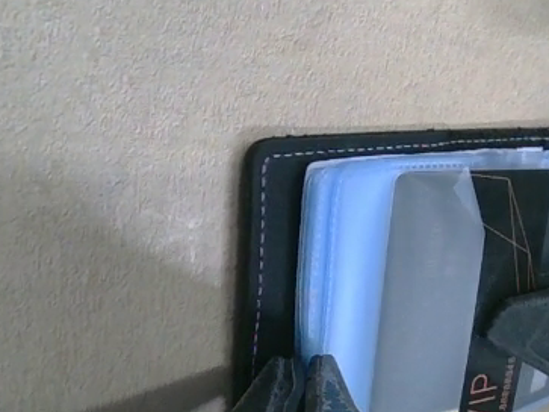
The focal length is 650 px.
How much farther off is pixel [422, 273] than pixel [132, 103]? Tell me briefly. 0.043 m behind.
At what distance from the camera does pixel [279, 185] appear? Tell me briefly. Somewhere near 0.137 m.
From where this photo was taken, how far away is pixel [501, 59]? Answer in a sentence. I'd estimate 0.171 m.
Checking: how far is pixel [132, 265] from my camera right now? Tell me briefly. Approximately 0.127 m.
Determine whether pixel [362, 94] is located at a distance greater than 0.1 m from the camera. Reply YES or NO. YES
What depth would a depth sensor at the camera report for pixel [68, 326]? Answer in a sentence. The camera is 0.123 m from pixel [68, 326].
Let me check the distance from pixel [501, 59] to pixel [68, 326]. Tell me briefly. Close to 0.126 m.
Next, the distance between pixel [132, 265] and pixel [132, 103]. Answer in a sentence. It comes to 0.030 m.
